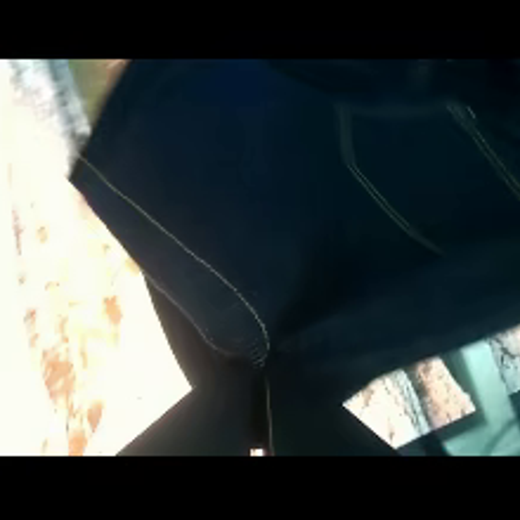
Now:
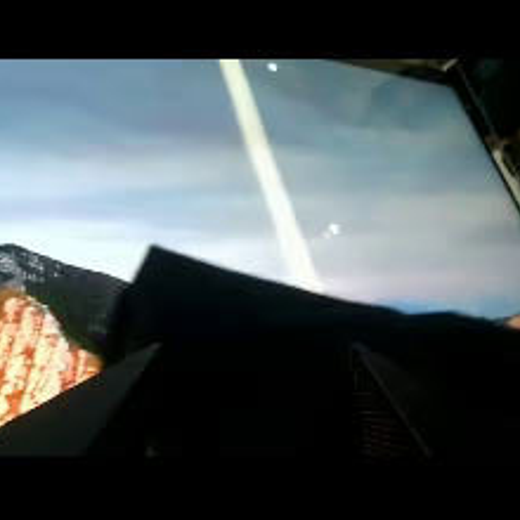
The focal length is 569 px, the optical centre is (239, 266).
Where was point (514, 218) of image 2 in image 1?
out of view
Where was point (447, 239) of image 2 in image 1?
out of view
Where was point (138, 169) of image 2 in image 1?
out of view
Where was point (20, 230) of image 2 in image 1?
out of view
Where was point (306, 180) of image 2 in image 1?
out of view
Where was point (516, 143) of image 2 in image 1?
out of view
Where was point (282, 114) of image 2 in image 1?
out of view
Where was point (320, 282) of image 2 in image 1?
out of view
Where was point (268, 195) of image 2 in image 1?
out of view
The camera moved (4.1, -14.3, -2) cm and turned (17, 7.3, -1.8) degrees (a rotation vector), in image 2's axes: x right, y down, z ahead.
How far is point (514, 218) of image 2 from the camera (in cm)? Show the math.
Same point in image 1: out of view, so can't triangulate
Depth by eye ≈ 95.1 cm
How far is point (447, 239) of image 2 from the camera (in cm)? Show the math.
Same point in image 1: out of view, so can't triangulate
Depth by eye ≈ 83.2 cm
